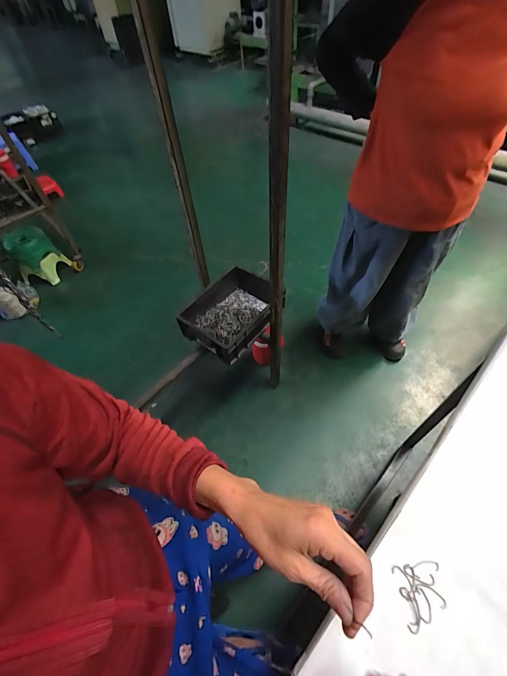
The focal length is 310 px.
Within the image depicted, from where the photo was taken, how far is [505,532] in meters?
0.400

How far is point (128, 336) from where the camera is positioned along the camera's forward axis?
1.562 meters

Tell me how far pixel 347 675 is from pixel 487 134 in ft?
3.252

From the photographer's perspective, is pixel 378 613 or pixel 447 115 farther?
pixel 447 115

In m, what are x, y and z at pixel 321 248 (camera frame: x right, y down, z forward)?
(0.392, -0.522, 1.825)

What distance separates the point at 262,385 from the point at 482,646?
1105 millimetres

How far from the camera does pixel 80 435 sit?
0.301 meters

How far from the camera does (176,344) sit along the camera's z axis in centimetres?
151.7

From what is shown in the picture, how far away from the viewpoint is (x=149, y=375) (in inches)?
58.73

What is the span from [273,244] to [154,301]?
0.999 m

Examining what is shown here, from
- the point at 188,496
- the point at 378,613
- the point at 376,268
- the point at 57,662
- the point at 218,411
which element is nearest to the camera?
the point at 57,662

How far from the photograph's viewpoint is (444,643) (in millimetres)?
340

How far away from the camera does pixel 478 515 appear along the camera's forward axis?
413 millimetres

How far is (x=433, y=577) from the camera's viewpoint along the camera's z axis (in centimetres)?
37.4

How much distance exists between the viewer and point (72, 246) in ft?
5.531

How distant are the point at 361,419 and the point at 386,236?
0.716 m

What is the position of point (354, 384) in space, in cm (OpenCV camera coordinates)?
(44.0, 20.1, 137.1)

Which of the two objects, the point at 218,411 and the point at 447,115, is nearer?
the point at 447,115

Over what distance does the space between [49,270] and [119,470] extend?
64.54 inches

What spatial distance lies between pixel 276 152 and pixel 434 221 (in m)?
0.499

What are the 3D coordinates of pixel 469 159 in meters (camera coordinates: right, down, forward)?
(0.501, -0.413, 0.729)

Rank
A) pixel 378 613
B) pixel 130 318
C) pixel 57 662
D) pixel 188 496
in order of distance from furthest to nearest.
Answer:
pixel 130 318
pixel 378 613
pixel 188 496
pixel 57 662

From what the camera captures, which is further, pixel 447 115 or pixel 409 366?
pixel 409 366
